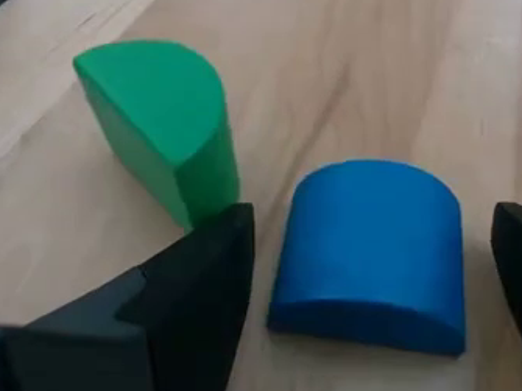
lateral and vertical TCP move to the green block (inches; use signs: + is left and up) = 1.7, 1.2
